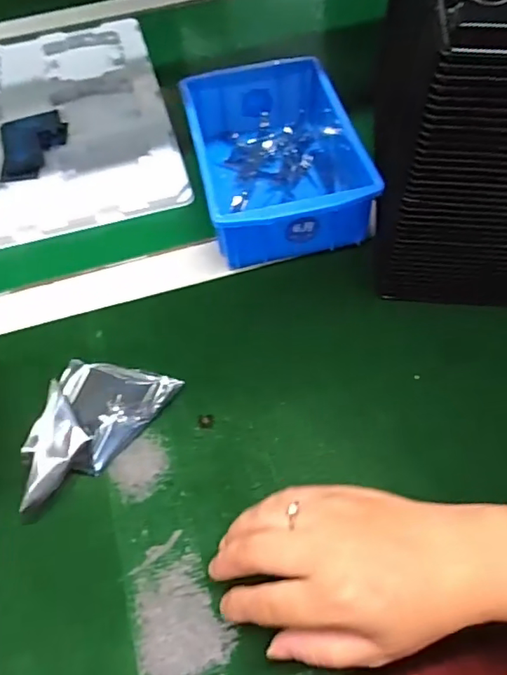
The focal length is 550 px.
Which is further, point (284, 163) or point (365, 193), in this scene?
point (284, 163)

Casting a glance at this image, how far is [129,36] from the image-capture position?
26.28 inches

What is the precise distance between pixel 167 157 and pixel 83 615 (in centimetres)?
40.5

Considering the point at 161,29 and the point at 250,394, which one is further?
the point at 161,29

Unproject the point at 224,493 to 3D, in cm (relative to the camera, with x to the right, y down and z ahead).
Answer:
(-1.9, 10.3, 35.8)

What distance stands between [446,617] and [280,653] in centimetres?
8.5

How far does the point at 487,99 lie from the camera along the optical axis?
304 millimetres

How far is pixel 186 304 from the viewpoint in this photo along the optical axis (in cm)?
45.3

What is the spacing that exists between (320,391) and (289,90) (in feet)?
1.038

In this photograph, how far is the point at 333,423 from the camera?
0.385 metres

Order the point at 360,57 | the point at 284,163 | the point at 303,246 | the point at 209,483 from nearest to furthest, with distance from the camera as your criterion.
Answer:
the point at 209,483, the point at 303,246, the point at 284,163, the point at 360,57

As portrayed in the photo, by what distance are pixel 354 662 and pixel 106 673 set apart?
0.144m

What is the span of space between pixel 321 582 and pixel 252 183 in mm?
366

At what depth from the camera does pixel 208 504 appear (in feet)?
1.162

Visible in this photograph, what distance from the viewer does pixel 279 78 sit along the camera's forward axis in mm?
540

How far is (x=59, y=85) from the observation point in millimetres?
620

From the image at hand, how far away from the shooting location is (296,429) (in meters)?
0.383

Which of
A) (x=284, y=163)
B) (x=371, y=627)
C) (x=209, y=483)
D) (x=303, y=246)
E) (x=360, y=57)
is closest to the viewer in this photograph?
(x=371, y=627)

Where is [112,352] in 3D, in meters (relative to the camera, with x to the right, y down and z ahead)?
(-0.109, 0.012, 0.424)

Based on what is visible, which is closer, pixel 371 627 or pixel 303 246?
pixel 371 627

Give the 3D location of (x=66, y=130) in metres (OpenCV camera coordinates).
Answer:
(-0.189, -0.209, 0.563)

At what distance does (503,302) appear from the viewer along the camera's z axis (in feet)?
1.363

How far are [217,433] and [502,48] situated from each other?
28.0 centimetres
